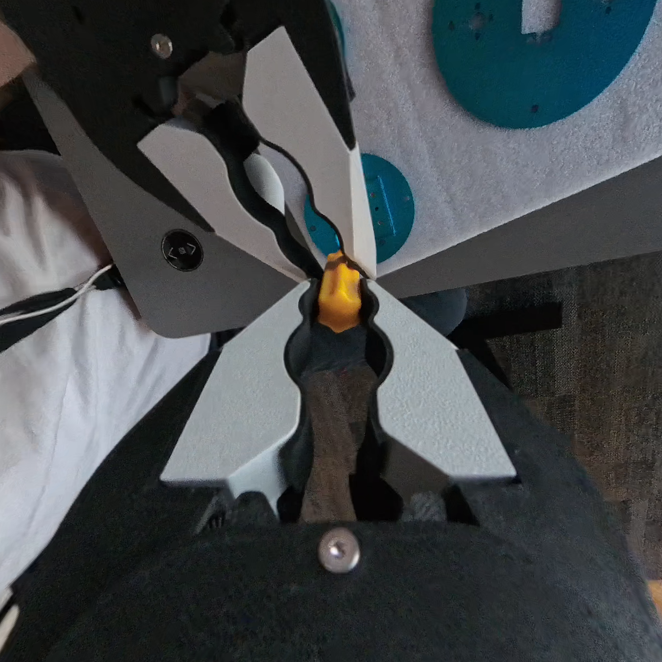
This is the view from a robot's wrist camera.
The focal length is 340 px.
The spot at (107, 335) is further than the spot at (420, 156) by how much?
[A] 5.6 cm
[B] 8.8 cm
B
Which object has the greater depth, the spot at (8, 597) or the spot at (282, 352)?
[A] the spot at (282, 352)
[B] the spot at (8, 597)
B
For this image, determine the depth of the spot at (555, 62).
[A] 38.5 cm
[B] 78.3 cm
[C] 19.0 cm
C
